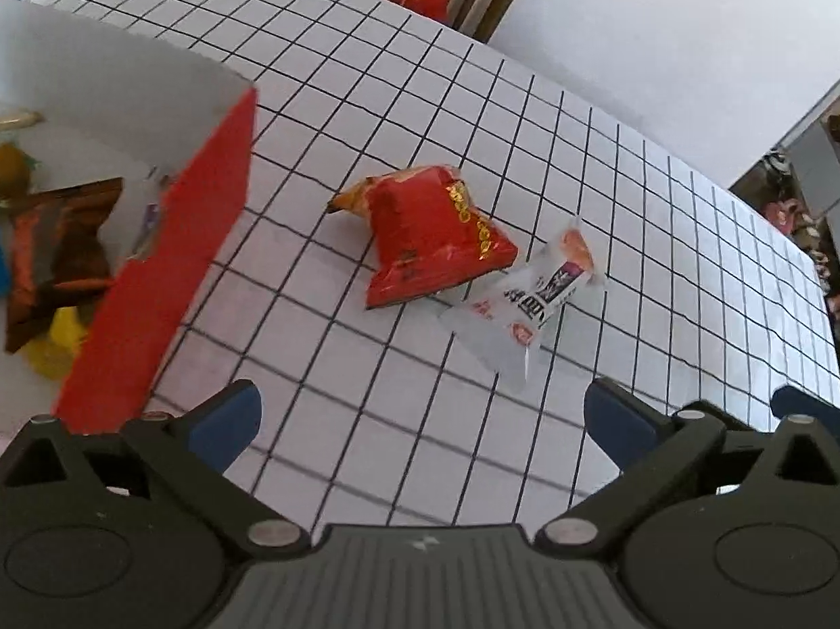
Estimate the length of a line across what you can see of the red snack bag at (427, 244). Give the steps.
Real size ≈ 7.9 cm
Opposite edges: (400, 171), (444, 289)
Size in pixels = √((444 − 400)² + (289 − 171)²) = 126 px
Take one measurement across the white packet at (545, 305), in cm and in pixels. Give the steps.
Real size ≈ 10.4 cm
Opposite edges: (475, 355), (597, 268)
Size in pixels = √((597 − 475)² + (355 − 268)²) = 150 px
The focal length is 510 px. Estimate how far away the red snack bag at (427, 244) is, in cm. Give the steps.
Distance = focal length × real size ÷ size in pixels = 510 × 7.9 ÷ 126 = 32.0 cm
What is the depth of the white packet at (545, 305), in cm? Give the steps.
Distance = focal length × real size ÷ size in pixels = 510 × 10.4 ÷ 150 = 35.4 cm
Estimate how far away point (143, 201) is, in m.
0.302
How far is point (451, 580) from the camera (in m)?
0.051
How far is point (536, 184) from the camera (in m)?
0.441
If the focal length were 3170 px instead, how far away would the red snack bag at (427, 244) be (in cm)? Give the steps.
Distance = focal length × real size ÷ size in pixels = 3170 × 7.9 ÷ 126 = 198.8 cm
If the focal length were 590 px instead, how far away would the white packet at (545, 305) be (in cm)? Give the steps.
Distance = focal length × real size ÷ size in pixels = 590 × 10.4 ÷ 150 = 40.9 cm
